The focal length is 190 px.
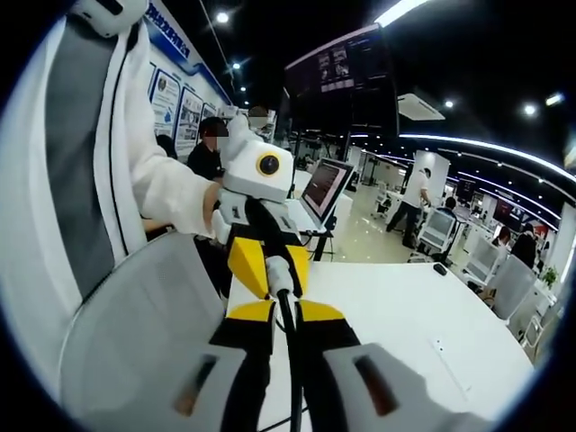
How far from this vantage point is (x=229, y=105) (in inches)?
153.22

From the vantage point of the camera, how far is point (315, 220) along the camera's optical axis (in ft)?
2.257

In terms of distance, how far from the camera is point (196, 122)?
2.485 metres

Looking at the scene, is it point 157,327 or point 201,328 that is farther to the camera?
point 201,328

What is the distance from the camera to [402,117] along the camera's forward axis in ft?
11.167

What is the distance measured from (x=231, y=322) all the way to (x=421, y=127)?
520.7cm

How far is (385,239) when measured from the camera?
10.625 feet

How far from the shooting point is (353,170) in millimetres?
575

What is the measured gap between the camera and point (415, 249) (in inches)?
117.79

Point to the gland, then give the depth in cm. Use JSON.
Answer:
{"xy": [276, 276], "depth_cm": 12.7}

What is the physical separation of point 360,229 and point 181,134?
349.1 cm

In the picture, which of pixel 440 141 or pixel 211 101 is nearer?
pixel 211 101

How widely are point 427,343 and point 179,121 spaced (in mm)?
2887

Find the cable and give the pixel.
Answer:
[290, 342]

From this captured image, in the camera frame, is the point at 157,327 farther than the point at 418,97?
No

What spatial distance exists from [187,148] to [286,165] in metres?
2.822

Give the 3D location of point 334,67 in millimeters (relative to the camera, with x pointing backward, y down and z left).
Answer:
(-479, -508, -156)

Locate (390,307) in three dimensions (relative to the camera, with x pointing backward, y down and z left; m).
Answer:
(-0.514, 0.301, -0.340)

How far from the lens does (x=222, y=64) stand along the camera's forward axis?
7.904 ft
